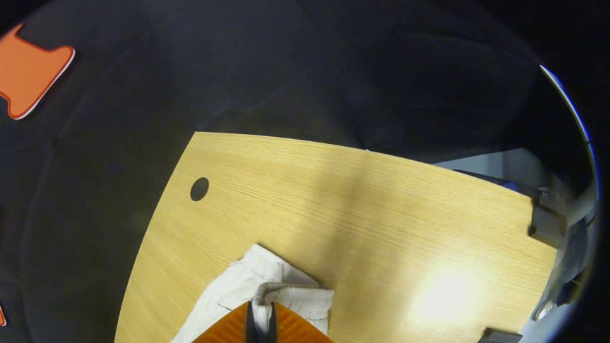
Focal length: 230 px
For this image, determine the depth of the table at (369, 232).
Answer:
268 mm, roughly.
Check: pixel (190, 260) nearer than 200 mm to camera? Write 1 for yes and 0 for no.
Answer:
0
i need the depth for pixel (354, 124)
Answer:
The camera is 765 mm from pixel (354, 124).
